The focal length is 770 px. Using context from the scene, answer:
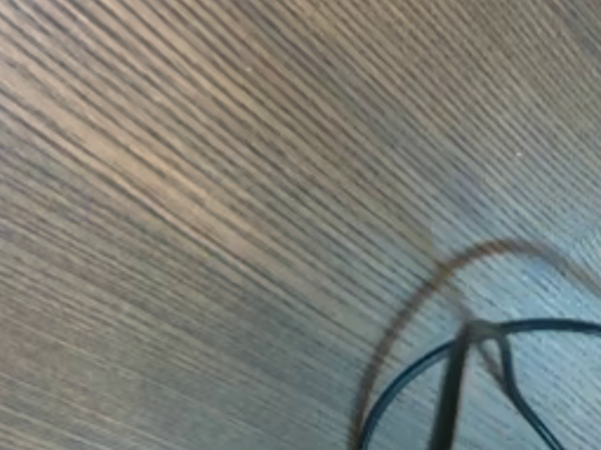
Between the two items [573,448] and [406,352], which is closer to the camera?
[406,352]

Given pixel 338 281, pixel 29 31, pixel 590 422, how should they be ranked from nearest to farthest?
1. pixel 29 31
2. pixel 338 281
3. pixel 590 422

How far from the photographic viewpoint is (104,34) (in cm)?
16.6

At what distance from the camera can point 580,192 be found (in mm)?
209

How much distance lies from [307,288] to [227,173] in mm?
39

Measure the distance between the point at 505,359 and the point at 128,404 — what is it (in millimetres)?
111

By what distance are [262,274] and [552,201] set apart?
83 millimetres

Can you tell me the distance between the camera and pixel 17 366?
19.4 cm

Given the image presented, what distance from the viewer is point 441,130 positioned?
0.629 feet

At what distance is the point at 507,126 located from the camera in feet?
0.640

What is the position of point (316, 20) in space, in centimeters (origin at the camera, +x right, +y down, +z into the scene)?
(0.4, -4.6, 17.4)

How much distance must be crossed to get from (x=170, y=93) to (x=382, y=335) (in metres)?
0.089

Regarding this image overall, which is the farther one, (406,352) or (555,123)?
(406,352)

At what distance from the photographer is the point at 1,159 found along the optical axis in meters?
0.172

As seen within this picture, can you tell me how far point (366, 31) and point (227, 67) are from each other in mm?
33

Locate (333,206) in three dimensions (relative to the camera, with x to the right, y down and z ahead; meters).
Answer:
(0.009, -0.005, 0.194)

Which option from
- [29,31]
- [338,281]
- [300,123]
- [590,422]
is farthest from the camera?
[590,422]

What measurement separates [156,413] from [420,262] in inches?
3.22

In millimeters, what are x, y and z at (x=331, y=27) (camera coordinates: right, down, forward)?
(7, -44, 175)

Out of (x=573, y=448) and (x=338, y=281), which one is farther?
(x=573, y=448)

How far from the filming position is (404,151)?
7.56 inches

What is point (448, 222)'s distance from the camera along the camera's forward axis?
0.204 m

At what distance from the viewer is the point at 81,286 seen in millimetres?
188
